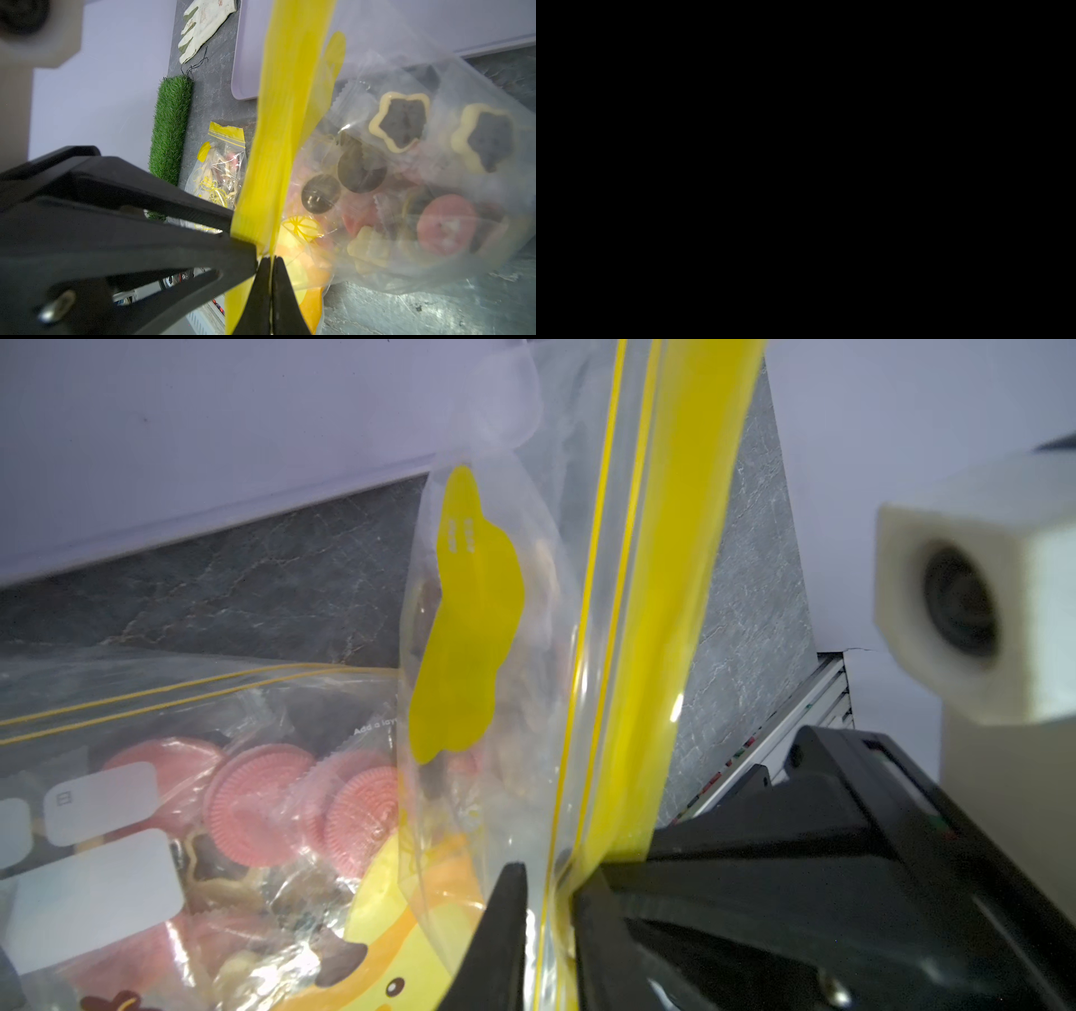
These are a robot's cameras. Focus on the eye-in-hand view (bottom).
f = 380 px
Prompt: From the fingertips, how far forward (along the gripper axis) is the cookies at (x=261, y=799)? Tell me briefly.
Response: I'd say 56 millimetres.

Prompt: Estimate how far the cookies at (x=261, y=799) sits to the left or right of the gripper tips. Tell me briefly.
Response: Looks like 117 millimetres to the left.

